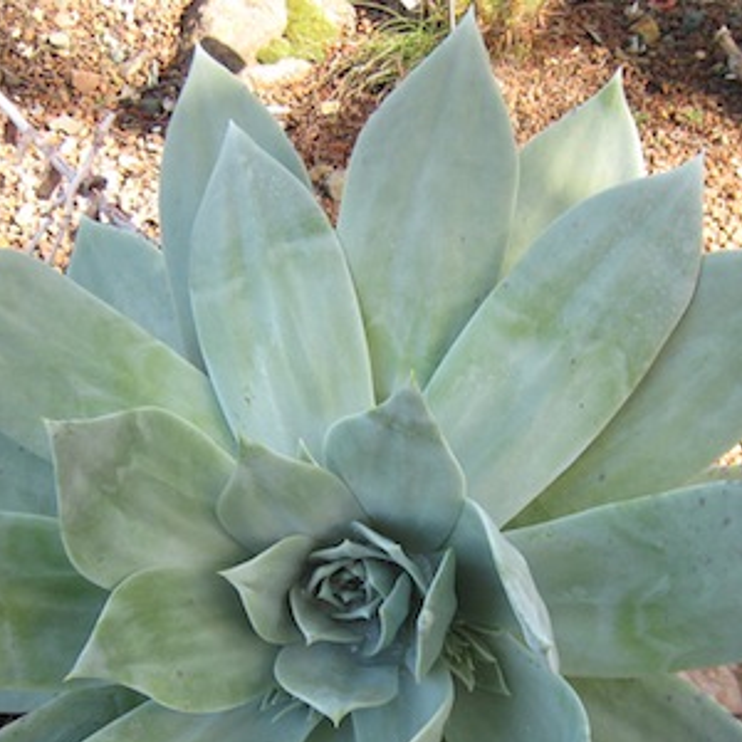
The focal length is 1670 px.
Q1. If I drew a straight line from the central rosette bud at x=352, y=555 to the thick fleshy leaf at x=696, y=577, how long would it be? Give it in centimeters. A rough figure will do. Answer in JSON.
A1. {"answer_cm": 12}

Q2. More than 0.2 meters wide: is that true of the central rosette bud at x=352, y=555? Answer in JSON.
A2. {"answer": false}

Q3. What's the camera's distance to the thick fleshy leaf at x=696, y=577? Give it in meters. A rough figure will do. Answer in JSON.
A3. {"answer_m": 0.57}

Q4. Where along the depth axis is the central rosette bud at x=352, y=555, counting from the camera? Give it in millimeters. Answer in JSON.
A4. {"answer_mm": 608}

